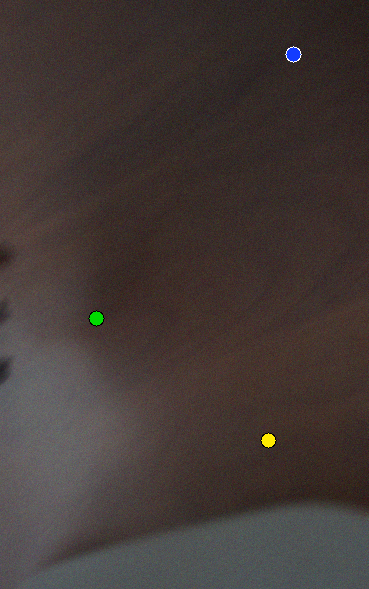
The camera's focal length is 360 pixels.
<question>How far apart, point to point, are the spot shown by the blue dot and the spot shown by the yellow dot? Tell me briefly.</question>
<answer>About 128 mm.</answer>
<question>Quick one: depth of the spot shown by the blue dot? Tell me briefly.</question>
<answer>I'd estimate 129 mm.</answer>
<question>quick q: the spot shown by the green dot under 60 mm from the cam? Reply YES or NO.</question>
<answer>NO</answer>
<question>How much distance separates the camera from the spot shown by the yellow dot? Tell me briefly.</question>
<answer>Close to 113 mm.</answer>
